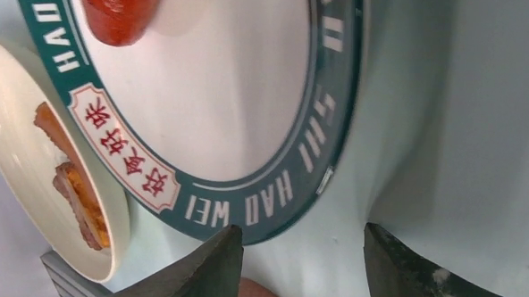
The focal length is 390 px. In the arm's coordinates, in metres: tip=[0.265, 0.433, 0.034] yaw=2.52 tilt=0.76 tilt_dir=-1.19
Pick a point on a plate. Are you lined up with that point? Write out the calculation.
Plate: pixel (3, 75)
Going straight down, the gripper lands at: (328, 215)
Offset right in the picture ≈ -0.289 m
Offset up in the picture ≈ 0.022 m
Picture right, in the arm's axes = (cos(yaw), sin(yaw)) = (cos(2.52), sin(2.52)) = (-0.813, 0.582)
Picture up, in the arm's axes = (-sin(yaw), cos(yaw)) = (-0.582, -0.813)
Move = offset right · picture right + offset up · picture up = -0.289 · (-0.813, 0.582) + 0.022 · (-0.582, -0.813) = (0.222, -0.186) m
New position = tip + move = (0.265, 0.433) + (0.222, -0.186) = (0.487, 0.247) m
Length of the move = √(0.222² + (-0.186)²) = 0.290 m
Lined up (within 0.02 m)? 0.290 ≥ 0.02, so no
